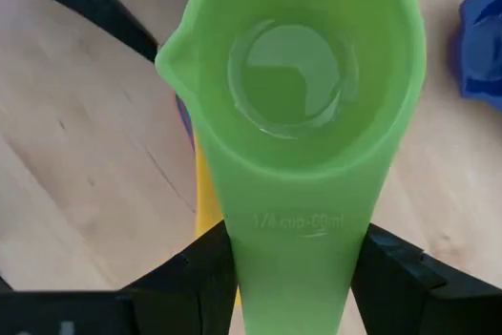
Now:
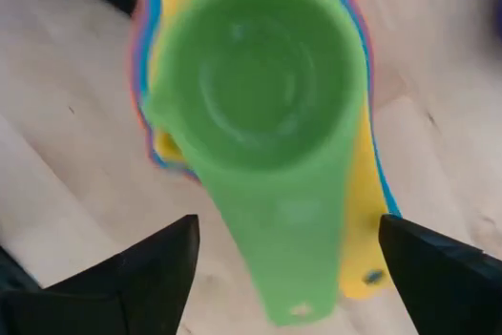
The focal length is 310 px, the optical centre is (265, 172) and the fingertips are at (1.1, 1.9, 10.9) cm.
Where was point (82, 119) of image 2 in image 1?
[73, 136]
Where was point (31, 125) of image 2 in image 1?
[20, 135]
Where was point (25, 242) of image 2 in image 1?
out of view
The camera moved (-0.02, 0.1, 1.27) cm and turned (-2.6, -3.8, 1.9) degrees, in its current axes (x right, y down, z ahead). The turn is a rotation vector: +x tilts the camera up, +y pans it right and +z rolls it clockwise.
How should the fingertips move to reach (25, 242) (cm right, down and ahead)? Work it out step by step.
Match in image 1: out of view, so can't triangulate
Depth ~ 18.2 cm
Right of the camera ~ -14.3 cm
Down from the camera ~ 4.2 cm
Offset = (right, down, depth) - fingertips = (-14.3, 4.2, 18.2) - (1.1, 1.9, 10.9) = (-15.4, 2.3, 7.3) cm
Between the fingers? no
